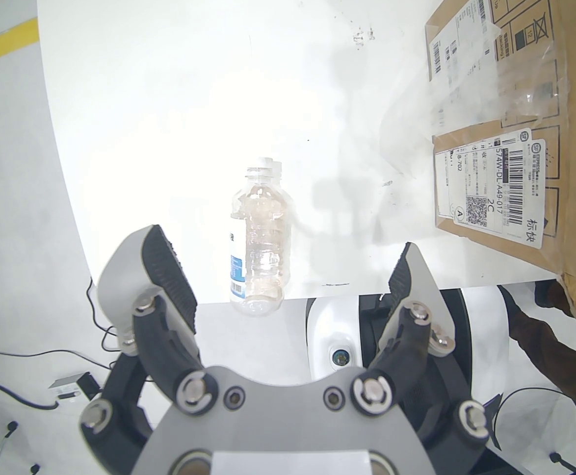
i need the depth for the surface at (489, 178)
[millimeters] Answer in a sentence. From the viewpoint of this photo, the surface at (489, 178) is 195 mm away.
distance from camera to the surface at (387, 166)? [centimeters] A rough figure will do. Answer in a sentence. The camera is separated from the surface at (387, 166) by 28 cm.
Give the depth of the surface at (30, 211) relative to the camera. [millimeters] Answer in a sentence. The surface at (30, 211) lies at roughly 1010 mm from the camera.
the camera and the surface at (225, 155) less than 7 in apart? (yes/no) no
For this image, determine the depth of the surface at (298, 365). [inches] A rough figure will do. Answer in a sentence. The distance from the camera to the surface at (298, 365) is 43 in.
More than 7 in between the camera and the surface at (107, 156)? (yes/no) yes
